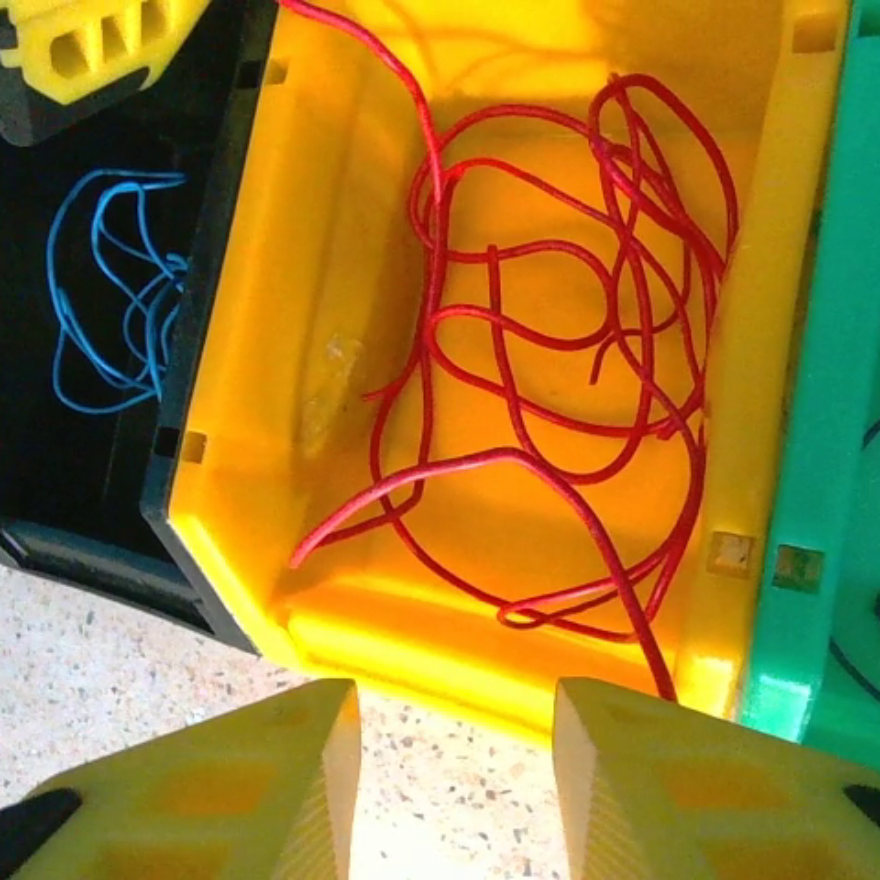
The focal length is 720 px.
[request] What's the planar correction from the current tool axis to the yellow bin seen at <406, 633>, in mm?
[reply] left by 11 millimeters, down by 45 millimeters
